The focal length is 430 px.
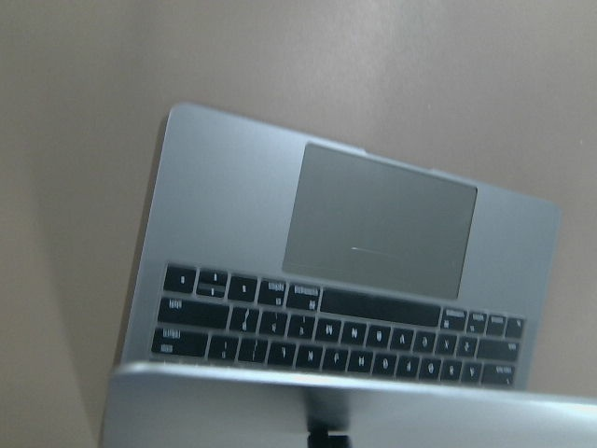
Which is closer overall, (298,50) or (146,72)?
(146,72)

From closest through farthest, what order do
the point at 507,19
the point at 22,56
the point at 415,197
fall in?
the point at 22,56
the point at 415,197
the point at 507,19

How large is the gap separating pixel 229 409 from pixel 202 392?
1.7cm

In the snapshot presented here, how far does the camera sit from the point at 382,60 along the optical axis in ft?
0.985

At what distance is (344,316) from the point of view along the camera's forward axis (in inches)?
11.54

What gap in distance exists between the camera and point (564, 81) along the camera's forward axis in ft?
1.151

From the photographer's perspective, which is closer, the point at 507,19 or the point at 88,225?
the point at 88,225

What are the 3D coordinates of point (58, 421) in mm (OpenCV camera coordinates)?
(-140, 113, 251)

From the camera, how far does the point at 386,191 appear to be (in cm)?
29.9

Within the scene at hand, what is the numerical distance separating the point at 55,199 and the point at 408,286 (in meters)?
0.231

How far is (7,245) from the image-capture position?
0.238 meters

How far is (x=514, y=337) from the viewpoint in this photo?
0.341 m

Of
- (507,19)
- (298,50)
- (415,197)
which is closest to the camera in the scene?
(298,50)

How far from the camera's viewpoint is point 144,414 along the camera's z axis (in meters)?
0.135

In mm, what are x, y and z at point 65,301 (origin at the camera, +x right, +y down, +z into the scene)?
(-134, 43, 249)

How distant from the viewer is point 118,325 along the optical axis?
25.8 cm

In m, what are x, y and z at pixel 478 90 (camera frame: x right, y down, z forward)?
(0.134, -0.102, 0.325)

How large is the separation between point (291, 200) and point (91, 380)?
161 mm

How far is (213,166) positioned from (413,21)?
176 millimetres

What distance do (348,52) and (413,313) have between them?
186 millimetres

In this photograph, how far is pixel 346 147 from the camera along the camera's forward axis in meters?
0.290

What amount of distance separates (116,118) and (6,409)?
0.176 m

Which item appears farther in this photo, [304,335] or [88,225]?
[304,335]
